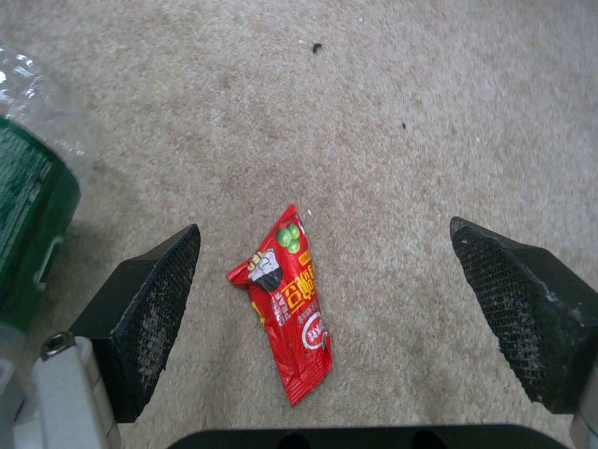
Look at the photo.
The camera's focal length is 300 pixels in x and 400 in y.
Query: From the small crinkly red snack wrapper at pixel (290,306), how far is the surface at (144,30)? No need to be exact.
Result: The distance is about 21 centimeters.
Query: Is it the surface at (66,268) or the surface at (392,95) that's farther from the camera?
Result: The surface at (392,95) is deeper.
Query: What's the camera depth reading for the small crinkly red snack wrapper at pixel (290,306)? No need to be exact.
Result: The depth is 16 centimeters.
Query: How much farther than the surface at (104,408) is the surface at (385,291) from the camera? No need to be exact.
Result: About 13 centimeters further away.
